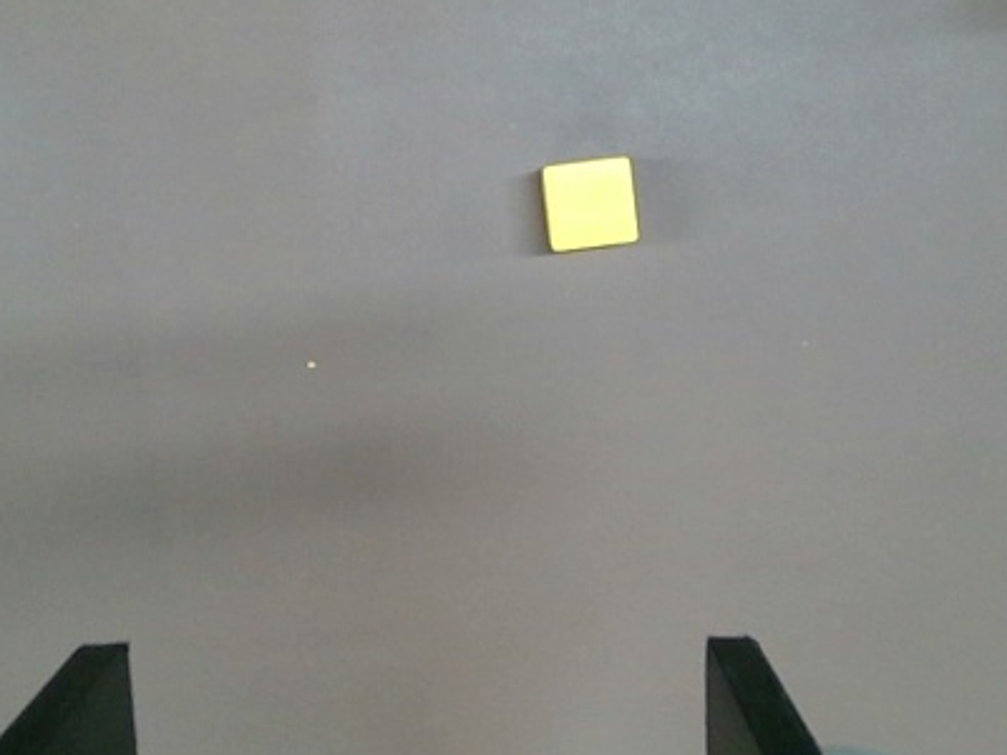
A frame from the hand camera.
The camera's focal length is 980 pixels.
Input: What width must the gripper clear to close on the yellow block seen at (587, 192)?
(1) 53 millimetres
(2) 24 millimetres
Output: (1)
